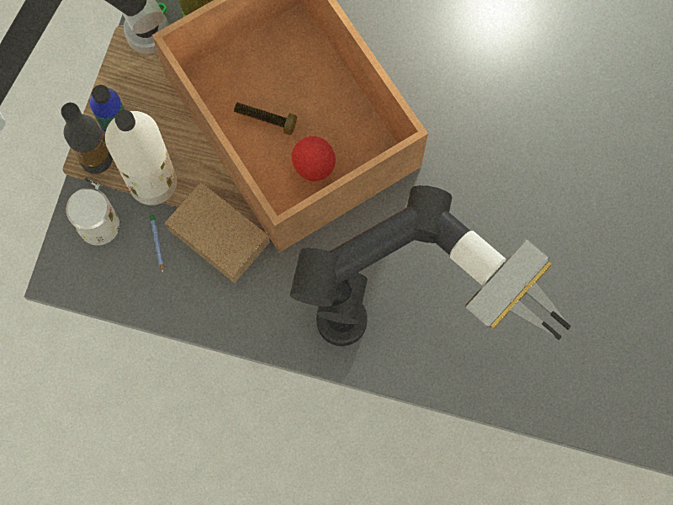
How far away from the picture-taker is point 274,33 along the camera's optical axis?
7.666ft

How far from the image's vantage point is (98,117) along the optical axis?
221.7cm

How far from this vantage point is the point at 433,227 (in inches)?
76.87

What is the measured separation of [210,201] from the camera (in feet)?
7.234

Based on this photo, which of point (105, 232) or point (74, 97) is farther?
point (74, 97)

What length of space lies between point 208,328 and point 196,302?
0.051 meters

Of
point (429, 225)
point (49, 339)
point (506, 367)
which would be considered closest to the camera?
point (429, 225)

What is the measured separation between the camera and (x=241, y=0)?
7.228ft

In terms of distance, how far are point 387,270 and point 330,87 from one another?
0.359m

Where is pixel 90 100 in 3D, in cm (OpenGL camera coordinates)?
(-42.9, 26.4, -220.2)

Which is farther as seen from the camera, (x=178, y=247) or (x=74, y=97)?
(x=74, y=97)

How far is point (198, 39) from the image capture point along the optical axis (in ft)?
7.348

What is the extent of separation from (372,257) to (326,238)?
31.6 cm

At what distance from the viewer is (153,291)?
2.216 m

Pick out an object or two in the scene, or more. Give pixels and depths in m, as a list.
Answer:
- can [92, 216]: 2.136 m

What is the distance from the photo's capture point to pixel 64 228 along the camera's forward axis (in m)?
2.245

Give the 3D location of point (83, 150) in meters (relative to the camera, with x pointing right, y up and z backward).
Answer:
(-0.429, 0.174, -2.148)

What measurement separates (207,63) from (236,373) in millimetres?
986
